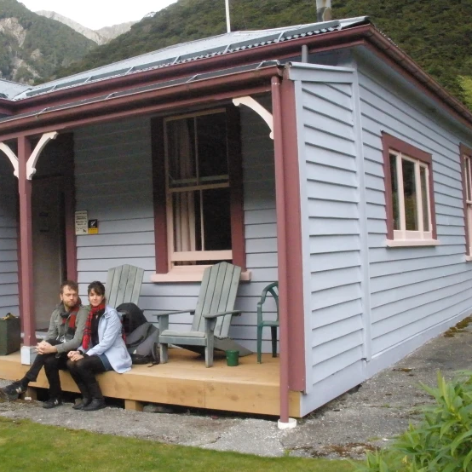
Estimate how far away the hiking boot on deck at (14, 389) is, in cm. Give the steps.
Edges: (5, 396), (27, 383)
True size ≈ 23.8 cm
Size in pixels = sqrt((27 - 5)^2 + (396 - 383)^2) = 26 px
Focal length ≈ 650 px
Distance = focal length * true size / size in pixels = 650 * 23.8 / 26 = 595.0 cm
